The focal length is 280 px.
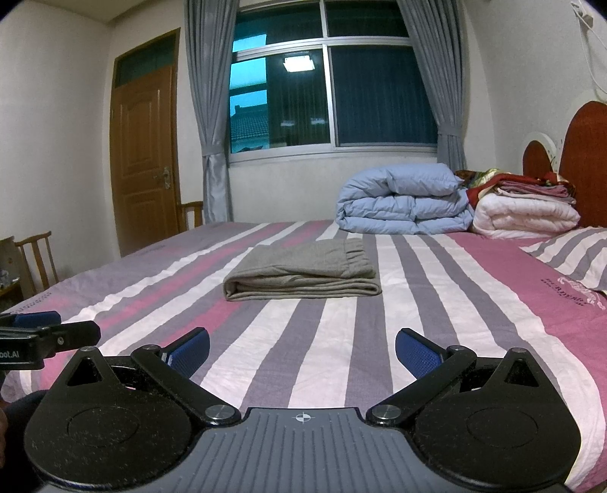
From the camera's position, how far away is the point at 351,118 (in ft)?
5.928

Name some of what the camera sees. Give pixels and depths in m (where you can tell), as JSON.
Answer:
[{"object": "striped pillow", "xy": [573, 254]}, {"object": "folded light-blue duvet", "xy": [404, 201], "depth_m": 0.995}]

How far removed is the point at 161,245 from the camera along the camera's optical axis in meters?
1.081

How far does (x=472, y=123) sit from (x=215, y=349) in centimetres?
210.9

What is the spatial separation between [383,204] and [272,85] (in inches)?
57.98

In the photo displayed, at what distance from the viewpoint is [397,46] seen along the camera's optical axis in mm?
1577

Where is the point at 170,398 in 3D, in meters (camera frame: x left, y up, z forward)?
(0.034, -0.035, 0.061)

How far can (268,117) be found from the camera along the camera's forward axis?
1.897m

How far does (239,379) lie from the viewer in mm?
287

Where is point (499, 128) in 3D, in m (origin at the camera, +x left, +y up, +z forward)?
(-1.349, 0.926, 1.443)

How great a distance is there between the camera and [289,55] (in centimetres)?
173.4

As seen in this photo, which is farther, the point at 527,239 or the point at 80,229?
the point at 80,229

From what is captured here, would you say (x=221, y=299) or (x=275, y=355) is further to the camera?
(x=221, y=299)

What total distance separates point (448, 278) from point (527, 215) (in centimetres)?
64.0

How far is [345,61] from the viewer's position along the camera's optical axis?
1689mm

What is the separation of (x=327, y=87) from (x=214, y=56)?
35.18 inches

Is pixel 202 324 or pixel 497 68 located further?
pixel 497 68

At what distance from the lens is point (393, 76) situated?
166.2 centimetres
